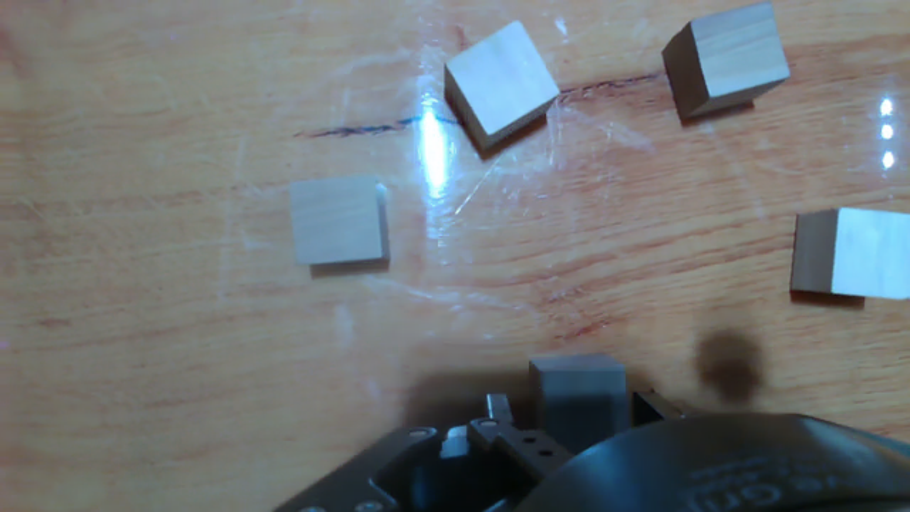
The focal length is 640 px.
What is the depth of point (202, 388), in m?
0.249
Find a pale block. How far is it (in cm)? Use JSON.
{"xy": [336, 204], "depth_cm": 22.0}
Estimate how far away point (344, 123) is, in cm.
25.1
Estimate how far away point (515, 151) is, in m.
0.253
